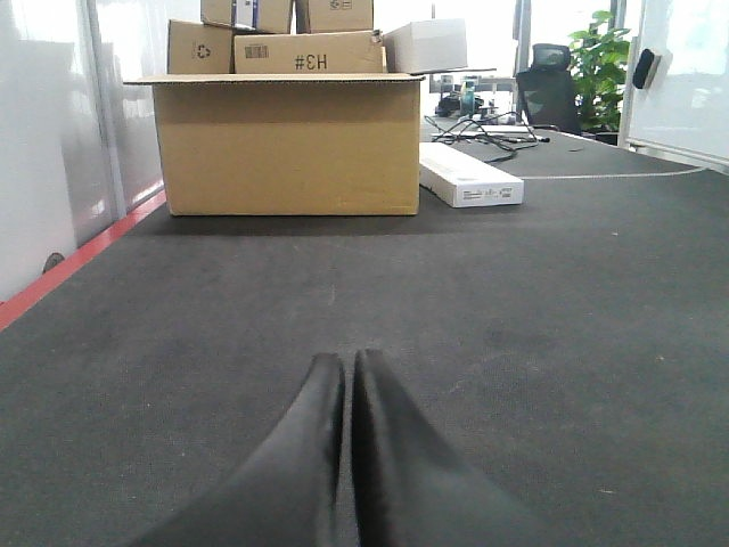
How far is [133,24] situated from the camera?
1.210 meters

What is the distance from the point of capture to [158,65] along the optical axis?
136.8 centimetres

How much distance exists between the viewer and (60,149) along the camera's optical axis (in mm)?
881

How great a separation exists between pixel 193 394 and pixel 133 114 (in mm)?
888

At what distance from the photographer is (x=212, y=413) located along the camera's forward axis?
441mm

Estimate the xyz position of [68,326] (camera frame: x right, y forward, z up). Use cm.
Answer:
(-30.1, 59.3, -8.3)

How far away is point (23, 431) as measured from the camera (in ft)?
1.384

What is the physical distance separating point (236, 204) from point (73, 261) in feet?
0.942

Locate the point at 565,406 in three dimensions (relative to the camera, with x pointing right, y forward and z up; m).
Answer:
(0.165, 0.445, -0.124)

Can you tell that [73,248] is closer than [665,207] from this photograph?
Yes

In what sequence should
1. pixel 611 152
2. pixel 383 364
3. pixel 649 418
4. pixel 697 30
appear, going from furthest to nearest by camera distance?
pixel 611 152 > pixel 697 30 > pixel 649 418 > pixel 383 364

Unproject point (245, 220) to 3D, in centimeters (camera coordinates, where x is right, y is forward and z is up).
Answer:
(-19.4, 99.6, 4.9)

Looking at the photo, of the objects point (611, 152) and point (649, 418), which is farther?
point (611, 152)

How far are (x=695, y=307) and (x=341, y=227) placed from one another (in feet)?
1.716

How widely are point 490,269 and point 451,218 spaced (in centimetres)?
26.9

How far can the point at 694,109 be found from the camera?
1.474 m

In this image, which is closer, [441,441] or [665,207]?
[441,441]

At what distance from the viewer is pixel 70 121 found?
3.005 ft

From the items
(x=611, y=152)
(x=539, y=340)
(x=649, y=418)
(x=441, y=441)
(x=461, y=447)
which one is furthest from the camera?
(x=611, y=152)

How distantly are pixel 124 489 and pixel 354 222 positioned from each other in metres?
0.658

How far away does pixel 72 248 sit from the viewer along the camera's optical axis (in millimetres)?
898

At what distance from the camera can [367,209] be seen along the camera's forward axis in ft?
3.308

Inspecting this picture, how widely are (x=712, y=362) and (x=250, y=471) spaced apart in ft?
1.801
